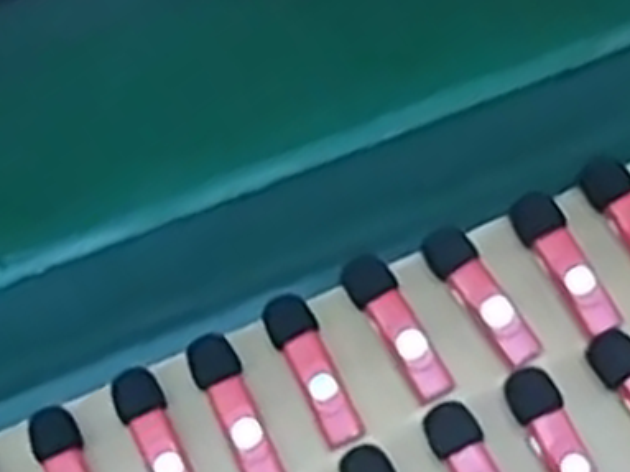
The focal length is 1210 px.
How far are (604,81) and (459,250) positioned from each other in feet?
0.406

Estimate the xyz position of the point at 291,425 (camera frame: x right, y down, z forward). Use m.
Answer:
(-0.009, 0.074, 0.475)

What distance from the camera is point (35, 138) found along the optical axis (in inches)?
22.56

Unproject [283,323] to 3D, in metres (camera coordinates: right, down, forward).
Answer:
(-0.013, 0.035, 0.492)

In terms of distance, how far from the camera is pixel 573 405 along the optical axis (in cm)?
49.0

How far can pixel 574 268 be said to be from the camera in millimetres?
498

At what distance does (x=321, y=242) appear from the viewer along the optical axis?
55.0cm

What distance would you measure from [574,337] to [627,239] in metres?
0.048

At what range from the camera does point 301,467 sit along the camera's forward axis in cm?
46.8

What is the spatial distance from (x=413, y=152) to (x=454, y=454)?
15.4 cm

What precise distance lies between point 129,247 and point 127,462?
111 millimetres

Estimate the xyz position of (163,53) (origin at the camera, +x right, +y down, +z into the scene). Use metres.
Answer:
(-0.074, -0.090, 0.594)

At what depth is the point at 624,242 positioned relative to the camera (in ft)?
1.685

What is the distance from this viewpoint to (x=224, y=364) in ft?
1.586

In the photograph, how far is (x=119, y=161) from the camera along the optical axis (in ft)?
1.852

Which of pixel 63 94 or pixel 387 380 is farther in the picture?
pixel 63 94

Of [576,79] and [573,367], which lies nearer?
[573,367]

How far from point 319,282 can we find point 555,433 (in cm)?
11.1

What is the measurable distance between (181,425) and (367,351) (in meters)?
0.081

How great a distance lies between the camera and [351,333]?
1.626 ft
